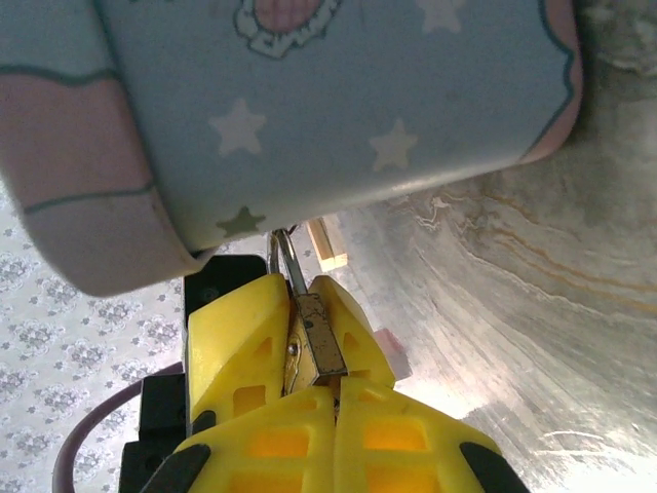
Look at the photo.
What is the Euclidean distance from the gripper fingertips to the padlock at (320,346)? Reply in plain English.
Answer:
Measured from the fingertips, the padlock at (320,346) is 0.013 m away.
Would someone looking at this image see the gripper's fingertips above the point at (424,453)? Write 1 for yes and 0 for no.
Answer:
1.
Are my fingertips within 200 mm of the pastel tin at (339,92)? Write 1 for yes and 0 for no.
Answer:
1
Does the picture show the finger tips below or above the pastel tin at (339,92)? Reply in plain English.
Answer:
The finger tips appear below the pastel tin at (339,92) in the picture.
